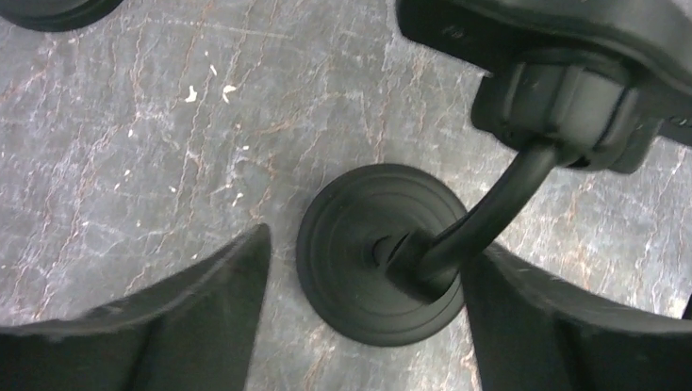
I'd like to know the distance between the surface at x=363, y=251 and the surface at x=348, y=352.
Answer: 0.065 m
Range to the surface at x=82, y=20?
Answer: 0.281 m
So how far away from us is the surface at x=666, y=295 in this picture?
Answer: 0.250 m
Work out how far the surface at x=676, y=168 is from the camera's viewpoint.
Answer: 0.259 m
